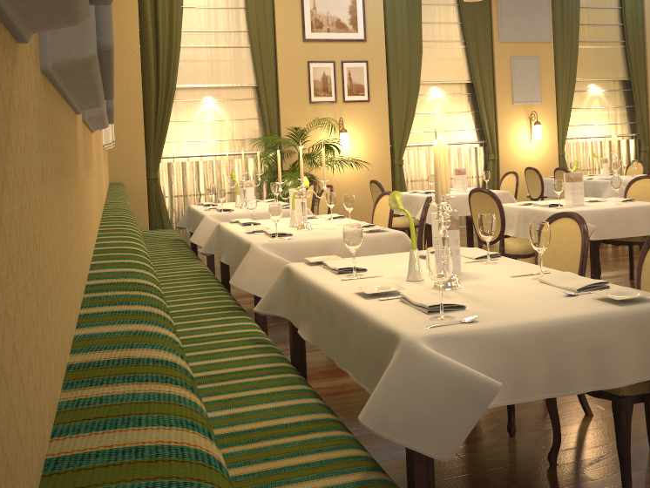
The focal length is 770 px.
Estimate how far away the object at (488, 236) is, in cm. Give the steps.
Endpoints: (486, 213), (491, 263)
Actual size ≈ 23.5 cm
Apparent size = √((491 - 486)² + (263 - 213)²) = 50 px
Distance = focal length × actual size / apparent size = 770 × 23.5 / 50 = 361.9 cm
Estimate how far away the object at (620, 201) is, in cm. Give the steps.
Endpoints: (602, 201), (635, 200)
Actual size ≈ 28.6 cm
Apparent size = √((635 - 602)² + (201 - 200)²) = 33 px
Distance = focal length × actual size / apparent size = 770 × 28.6 / 33 = 667.3 cm
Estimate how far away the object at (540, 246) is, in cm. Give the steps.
Endpoints: (540, 221), (540, 275)
Actual size ≈ 21.9 cm
Apparent size = 275 - 221 = 54 px
Distance = focal length × actual size / apparent size = 770 × 21.9 / 54 = 312.3 cm
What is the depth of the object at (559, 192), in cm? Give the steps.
Endpoints: (559, 179), (557, 206)
Actual size ≈ 22.3 cm
Apparent size = √((559 - 557)² + (206 - 179)²) = 27 px
Distance = focal length × actual size / apparent size = 770 × 22.3 / 27 = 636.0 cm
